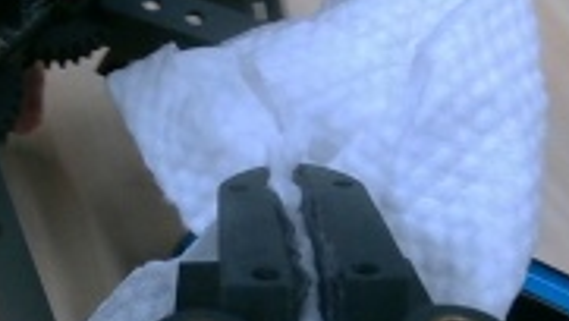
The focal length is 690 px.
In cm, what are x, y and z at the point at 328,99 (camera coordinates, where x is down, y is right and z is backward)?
(-1.0, 0.7, -11.3)

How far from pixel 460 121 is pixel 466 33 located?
0.019 metres

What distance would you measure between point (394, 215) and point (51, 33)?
0.276 ft

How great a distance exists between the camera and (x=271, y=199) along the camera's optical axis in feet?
0.305

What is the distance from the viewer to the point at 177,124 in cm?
10.5

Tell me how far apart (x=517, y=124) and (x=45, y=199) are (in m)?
0.146

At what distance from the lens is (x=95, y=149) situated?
0.214 metres

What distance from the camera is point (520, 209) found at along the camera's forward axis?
103 millimetres

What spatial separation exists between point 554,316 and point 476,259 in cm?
2.6

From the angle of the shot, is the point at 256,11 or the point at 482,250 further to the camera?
the point at 256,11

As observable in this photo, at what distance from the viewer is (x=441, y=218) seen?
0.323ft

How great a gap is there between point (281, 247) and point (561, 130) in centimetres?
13.6

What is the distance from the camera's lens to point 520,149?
0.351 ft

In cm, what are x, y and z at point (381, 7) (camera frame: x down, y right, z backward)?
(-2.7, 1.7, -12.6)

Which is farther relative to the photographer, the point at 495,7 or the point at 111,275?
the point at 111,275

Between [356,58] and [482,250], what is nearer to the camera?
[482,250]

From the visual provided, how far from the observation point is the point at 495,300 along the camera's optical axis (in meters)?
0.098

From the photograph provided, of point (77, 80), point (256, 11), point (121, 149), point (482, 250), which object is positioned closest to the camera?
point (482, 250)

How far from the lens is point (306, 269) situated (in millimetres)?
87

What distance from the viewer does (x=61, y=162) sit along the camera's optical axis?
214 mm

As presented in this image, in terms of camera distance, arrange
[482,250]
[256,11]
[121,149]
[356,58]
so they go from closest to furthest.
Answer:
[482,250]
[356,58]
[256,11]
[121,149]

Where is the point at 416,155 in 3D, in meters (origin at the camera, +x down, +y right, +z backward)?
(-0.001, 0.019, -0.104)

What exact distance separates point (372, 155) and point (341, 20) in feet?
0.106
